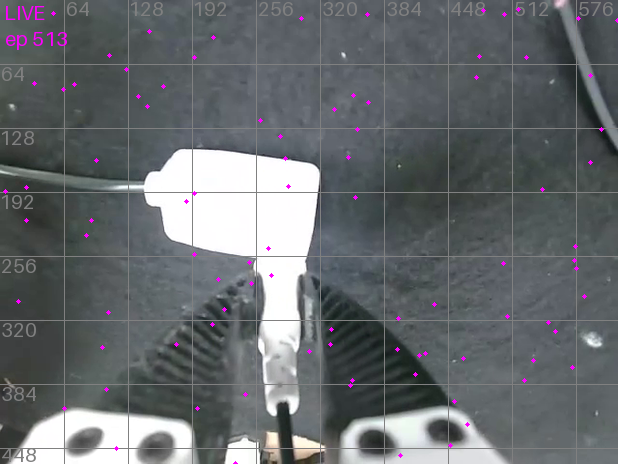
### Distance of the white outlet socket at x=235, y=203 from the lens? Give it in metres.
0.137 m

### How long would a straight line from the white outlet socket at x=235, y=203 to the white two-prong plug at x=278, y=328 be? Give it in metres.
0.042 m

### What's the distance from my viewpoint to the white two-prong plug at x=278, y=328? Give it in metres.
0.119 m

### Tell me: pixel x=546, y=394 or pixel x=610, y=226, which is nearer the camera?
pixel x=610, y=226

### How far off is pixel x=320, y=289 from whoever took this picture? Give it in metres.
0.122 m

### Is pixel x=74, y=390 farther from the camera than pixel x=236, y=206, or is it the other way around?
pixel x=74, y=390

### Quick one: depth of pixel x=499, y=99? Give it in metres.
0.127 m

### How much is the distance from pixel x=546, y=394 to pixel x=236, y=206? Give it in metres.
0.179 m

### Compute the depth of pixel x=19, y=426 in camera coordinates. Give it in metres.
0.271 m

